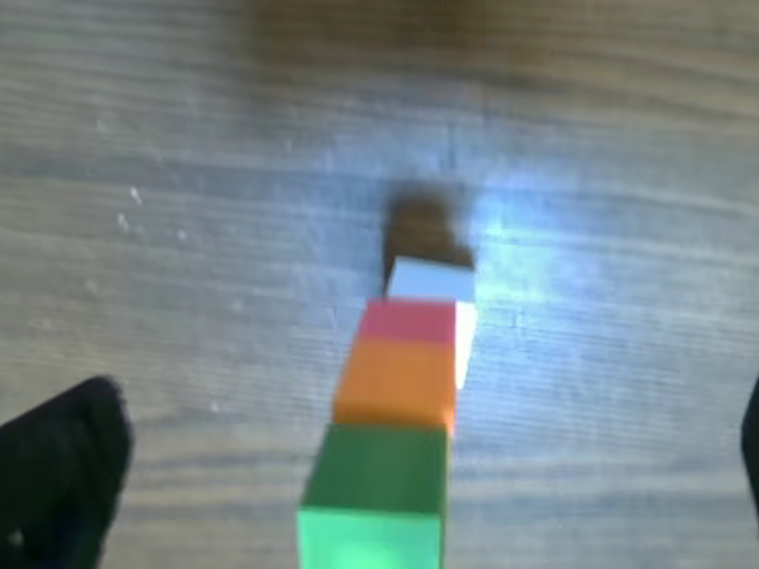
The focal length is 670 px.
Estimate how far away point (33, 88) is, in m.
0.205
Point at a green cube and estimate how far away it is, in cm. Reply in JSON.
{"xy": [373, 507], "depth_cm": 11.9}
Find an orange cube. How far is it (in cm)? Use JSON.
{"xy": [395, 389], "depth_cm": 14.6}
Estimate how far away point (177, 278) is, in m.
0.221
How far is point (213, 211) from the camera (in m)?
0.213
